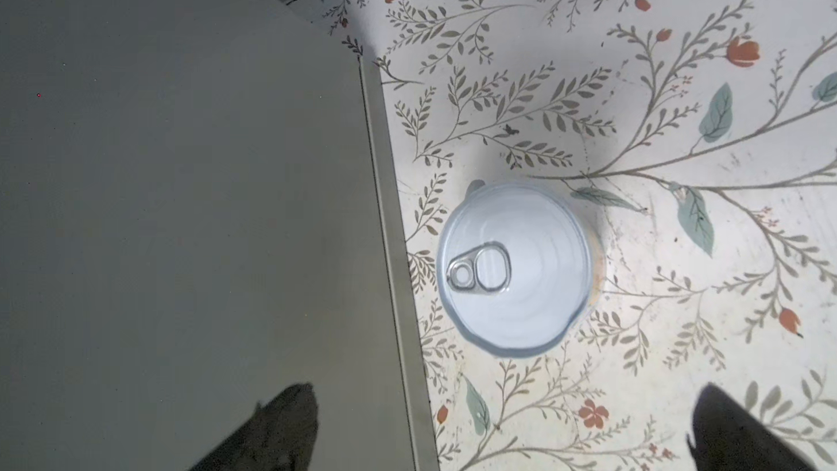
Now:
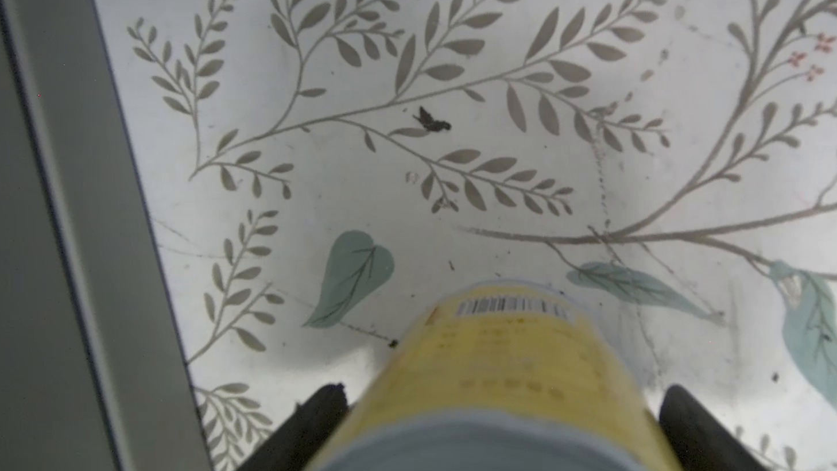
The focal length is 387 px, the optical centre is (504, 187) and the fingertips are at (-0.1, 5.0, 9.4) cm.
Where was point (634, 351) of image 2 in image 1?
[603, 229]
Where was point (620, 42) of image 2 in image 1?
[591, 89]
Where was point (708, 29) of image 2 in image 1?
[631, 79]
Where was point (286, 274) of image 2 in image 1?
[448, 200]
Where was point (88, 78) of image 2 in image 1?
[381, 124]
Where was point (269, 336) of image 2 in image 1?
[439, 228]
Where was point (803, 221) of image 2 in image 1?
[684, 161]
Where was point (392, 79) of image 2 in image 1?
[495, 114]
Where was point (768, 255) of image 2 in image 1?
[667, 179]
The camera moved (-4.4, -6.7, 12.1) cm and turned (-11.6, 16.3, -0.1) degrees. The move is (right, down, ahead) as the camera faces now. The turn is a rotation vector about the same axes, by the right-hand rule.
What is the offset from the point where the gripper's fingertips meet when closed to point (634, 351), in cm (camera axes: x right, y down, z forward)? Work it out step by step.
Same point in image 1: (603, 229)
Lens distortion: small
Corrected for the turn = (603, 229) rotated by (11.6, -16.3, 0.1) degrees = (490, 150)
Disparity in y = 150 - 351 = -201 px
Pixels from centre = 150 - 187 = -37 px
Depth = (focal length * move down - pixels from centre * move ahead) / disparity = (387 * (-6.7) - (-37) * 12.1) / (-201) = (-2592.9 - (-447.7)) / (-201) = -2145.2 / (-201) = 10.7 cm
Right of the camera ≈ 3.6 cm
Down from the camera ≈ 4.2 cm
From the fingertips = (right, down, depth) - fingertips = (3.6, 4.2, 10.7) - (-0.1, 5.0, 9.4) = (3.7, -0.8, 1.3) cm
If I closed now, would that point be between the fingertips? maybe
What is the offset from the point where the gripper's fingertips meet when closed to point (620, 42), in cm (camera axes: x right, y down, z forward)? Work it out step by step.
Same point in image 1: (591, 89)
Lens distortion: small
Corrected for the turn = (591, 89) rotated by (11.6, -16.3, 0.1) degrees = (482, 3)
Disparity in x = 482 - 620 = -138 px
Pixels from centre = 482 - 504 = -22 px
Depth = (focal length * move right - pixels from centre * move ahead) / disparity = (387 * (-4.4) - (-22) * 12.1) / (-138) = (-1702.8 - (-266.2)) / (-138) = -1436.6 / (-138) = 10.4 cm
Right of the camera ≈ 3.1 cm
Down from the camera ≈ -3.7 cm
From the fingertips = (right, down, depth) - fingertips = (3.1, -3.7, 10.4) - (-0.1, 5.0, 9.4) = (3.2, -8.7, 1.0) cm
If I closed now, would that point be between the fingertips? no
